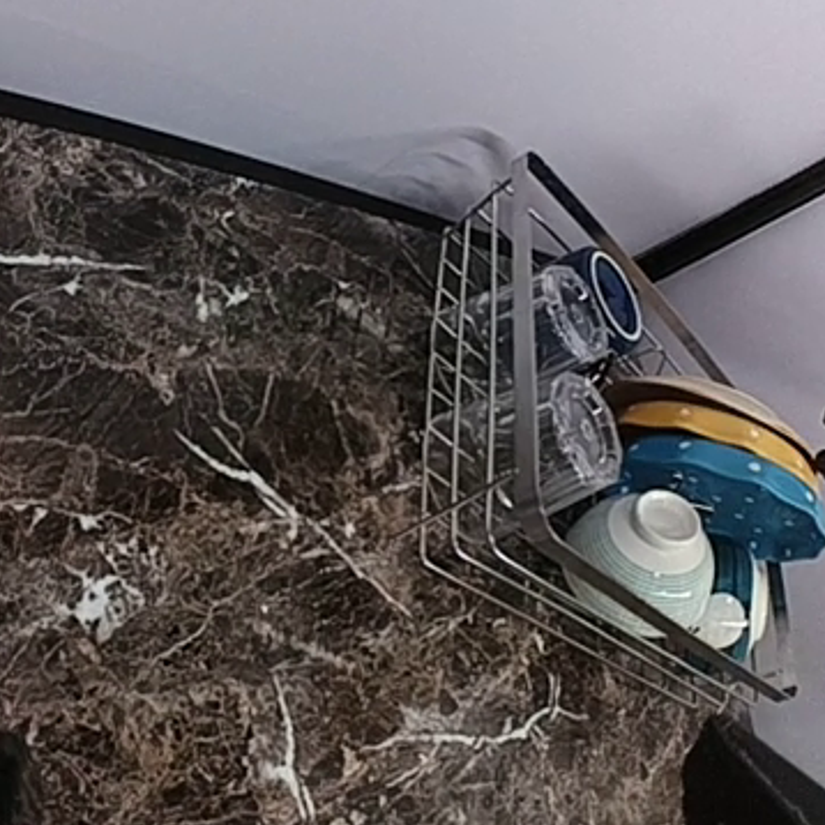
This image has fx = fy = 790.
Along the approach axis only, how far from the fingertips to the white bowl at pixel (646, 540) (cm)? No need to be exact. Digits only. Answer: 32
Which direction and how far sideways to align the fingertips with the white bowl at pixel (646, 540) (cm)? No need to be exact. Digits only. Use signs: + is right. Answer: +19
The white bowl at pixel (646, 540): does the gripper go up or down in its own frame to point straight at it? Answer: down
